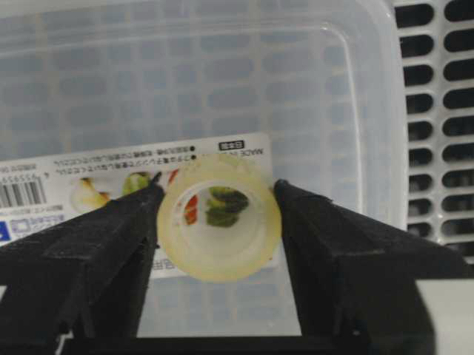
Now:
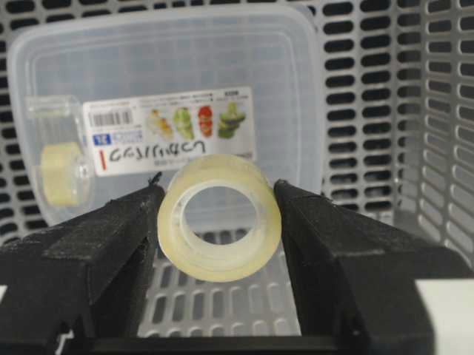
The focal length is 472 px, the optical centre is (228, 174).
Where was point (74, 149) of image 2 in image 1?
out of view
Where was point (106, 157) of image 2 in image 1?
hidden
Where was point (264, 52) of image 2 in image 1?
[293, 64]
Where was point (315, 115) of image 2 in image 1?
[390, 179]
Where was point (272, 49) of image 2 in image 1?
[309, 58]
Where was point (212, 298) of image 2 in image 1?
out of view
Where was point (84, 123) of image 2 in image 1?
out of view
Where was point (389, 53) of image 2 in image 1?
out of view
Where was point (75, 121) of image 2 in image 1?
out of view
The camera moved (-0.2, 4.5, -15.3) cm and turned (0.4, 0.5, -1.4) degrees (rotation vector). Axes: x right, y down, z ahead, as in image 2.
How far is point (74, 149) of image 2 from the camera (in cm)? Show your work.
Same point in image 1: out of view, so can't triangulate
Depth by eye ≈ 30.7 cm
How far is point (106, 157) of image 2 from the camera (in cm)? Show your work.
Same point in image 1: hidden, so can't triangulate
Depth by eye ≈ 33.2 cm
